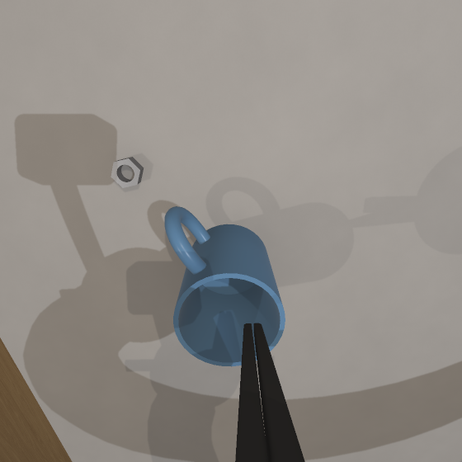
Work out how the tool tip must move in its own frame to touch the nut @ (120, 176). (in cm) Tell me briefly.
Looks like 9.2cm left, 5.8cm up and 9.6cm forward.
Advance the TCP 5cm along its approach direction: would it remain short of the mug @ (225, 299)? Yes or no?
Yes
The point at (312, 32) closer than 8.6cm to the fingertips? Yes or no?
No
